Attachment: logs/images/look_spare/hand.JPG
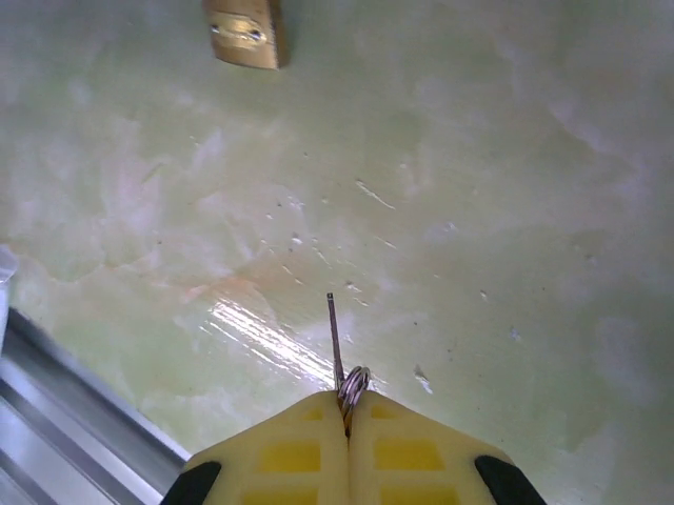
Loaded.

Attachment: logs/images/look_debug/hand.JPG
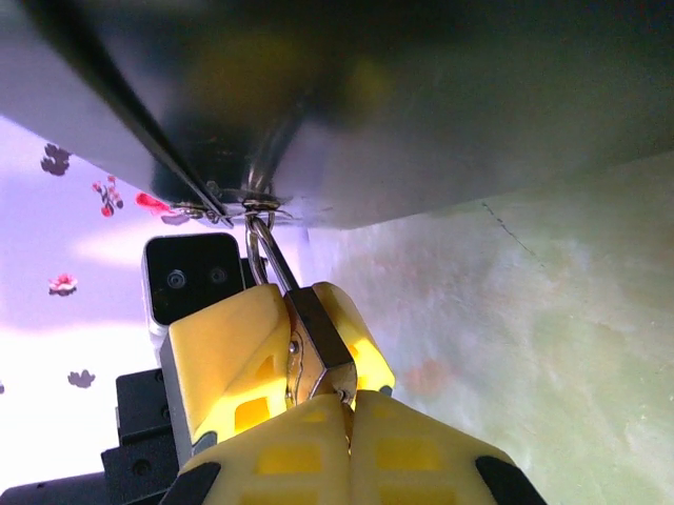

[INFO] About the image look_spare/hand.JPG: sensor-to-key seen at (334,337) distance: 14.4 centimeters
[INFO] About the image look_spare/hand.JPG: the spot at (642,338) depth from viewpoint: 11.5 centimeters
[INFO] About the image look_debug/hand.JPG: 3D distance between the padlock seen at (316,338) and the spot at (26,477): 87.0 centimeters
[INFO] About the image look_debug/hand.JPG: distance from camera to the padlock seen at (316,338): 9.2 centimeters
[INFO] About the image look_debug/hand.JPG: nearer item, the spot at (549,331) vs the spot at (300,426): the spot at (300,426)
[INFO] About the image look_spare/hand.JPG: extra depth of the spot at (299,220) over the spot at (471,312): 2.0 centimeters
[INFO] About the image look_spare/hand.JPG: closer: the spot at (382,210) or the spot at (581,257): the spot at (581,257)
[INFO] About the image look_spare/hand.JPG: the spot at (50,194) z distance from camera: 19.3 centimeters
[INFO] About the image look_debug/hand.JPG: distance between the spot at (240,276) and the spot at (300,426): 12.8 centimeters
